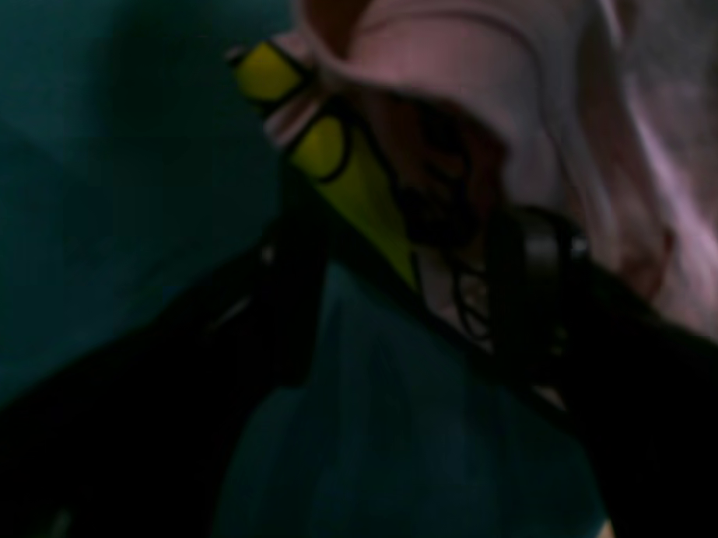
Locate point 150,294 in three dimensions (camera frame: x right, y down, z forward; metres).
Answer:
(-0.061, 0.008, 0.136)

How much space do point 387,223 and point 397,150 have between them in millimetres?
20

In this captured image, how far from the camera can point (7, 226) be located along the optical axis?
13.0 cm

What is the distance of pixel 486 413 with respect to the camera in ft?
0.521

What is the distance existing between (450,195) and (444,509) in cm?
11.7

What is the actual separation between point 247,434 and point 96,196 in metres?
0.085

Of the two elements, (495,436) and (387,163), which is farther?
(495,436)

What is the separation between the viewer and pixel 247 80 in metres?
0.102

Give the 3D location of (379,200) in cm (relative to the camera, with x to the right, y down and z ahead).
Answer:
(0.6, -1.9, 11.8)

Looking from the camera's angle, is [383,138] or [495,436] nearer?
[383,138]

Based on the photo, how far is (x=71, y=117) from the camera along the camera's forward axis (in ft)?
0.433

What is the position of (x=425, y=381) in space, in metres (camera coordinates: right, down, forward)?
(0.025, 0.041, 0.153)

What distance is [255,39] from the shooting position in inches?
5.51

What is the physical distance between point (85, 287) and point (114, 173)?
0.034 metres

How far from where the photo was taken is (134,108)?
135 mm

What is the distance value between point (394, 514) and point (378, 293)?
8.0cm

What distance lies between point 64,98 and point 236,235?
0.059 m

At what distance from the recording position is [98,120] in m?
0.133

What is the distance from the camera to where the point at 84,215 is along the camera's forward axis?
0.133 meters

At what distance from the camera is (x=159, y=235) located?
0.447ft
